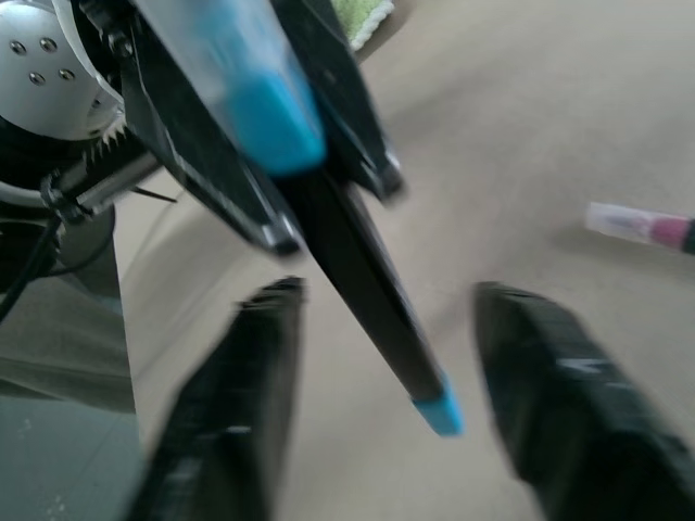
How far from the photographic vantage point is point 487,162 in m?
0.20

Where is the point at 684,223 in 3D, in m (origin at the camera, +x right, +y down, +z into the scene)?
(0.113, -0.012, 0.140)

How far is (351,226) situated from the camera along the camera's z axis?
6.9cm

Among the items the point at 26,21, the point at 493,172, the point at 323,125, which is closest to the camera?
the point at 323,125

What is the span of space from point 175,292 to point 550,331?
10.25 inches

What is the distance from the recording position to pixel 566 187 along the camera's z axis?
0.579 ft

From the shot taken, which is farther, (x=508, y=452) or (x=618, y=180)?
(x=618, y=180)

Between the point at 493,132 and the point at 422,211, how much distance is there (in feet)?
0.17

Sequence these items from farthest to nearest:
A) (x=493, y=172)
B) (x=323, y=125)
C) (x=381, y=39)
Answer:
(x=381, y=39), (x=493, y=172), (x=323, y=125)

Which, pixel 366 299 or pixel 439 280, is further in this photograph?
pixel 439 280

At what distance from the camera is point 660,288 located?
0.14 m

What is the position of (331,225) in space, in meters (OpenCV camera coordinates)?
(-0.002, -0.006, 0.069)

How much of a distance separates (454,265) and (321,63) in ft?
0.44

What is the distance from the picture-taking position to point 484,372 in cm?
9.6

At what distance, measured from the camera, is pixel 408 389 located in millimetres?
96

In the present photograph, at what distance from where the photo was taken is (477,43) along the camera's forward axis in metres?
0.25

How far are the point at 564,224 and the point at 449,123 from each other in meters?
0.09

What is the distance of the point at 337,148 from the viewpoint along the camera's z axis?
6.5cm

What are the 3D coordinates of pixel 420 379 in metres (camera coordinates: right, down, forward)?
(0.017, 0.026, 0.092)

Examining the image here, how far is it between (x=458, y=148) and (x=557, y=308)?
6.13 inches

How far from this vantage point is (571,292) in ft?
0.50

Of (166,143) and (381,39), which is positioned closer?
(166,143)
